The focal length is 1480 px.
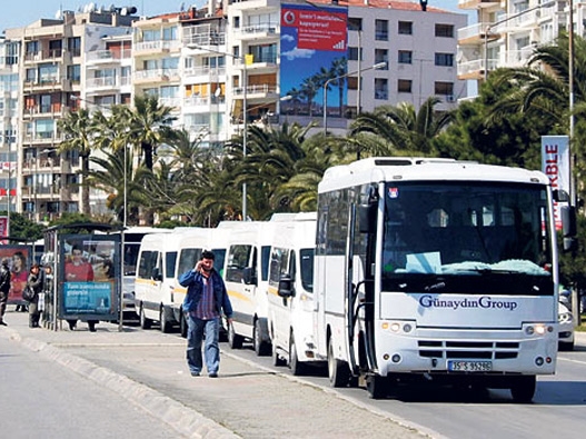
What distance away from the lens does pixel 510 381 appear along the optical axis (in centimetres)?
1889

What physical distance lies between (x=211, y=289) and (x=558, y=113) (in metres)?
30.6

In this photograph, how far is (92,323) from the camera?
36707mm

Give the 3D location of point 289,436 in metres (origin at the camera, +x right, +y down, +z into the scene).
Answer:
(-0.03, 2.02, 13.80)

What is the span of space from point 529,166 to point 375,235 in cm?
3287

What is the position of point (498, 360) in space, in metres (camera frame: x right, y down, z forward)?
(2.52, 1.73, 18.13)

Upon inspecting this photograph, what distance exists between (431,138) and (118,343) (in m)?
28.4

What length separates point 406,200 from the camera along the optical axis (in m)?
18.5

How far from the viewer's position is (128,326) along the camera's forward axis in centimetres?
4302

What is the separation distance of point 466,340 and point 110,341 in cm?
1459

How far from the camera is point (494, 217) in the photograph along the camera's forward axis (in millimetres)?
18586

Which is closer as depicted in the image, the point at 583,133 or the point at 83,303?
the point at 83,303

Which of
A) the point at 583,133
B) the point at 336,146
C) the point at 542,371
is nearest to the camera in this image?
the point at 542,371

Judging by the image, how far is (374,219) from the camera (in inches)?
721

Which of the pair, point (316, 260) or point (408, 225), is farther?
point (316, 260)

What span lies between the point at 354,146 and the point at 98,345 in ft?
97.2

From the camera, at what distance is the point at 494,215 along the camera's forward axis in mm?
18602

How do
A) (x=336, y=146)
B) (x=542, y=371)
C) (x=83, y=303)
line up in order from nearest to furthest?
(x=542, y=371) → (x=83, y=303) → (x=336, y=146)

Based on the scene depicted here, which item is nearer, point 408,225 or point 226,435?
point 226,435

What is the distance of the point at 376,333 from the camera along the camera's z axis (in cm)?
1815

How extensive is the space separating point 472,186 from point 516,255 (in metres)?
1.05

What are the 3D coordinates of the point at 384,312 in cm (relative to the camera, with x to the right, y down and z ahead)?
(111, 114, 1809)

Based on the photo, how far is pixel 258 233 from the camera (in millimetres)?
30011
